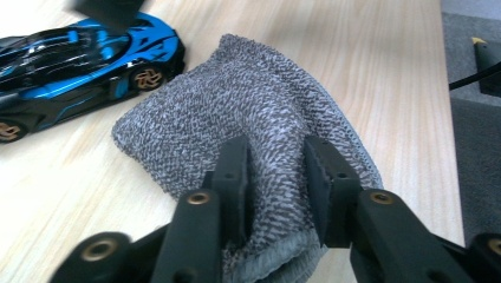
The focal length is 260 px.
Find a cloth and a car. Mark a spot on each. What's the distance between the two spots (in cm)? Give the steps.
Cloth: at (254, 100), depth ≈ 10.7 cm
Car: at (76, 58), depth ≈ 15.8 cm
Difference across the image ≈ 11.5 cm
Depth difference = 15.8 − 10.7 = 5.1 cm
Total distance = √(difference across the image² + depth difference²) = √(11.5² + 5.1²) = 12.6 cm
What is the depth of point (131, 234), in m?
0.135
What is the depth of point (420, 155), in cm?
15.6
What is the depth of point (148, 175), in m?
0.151
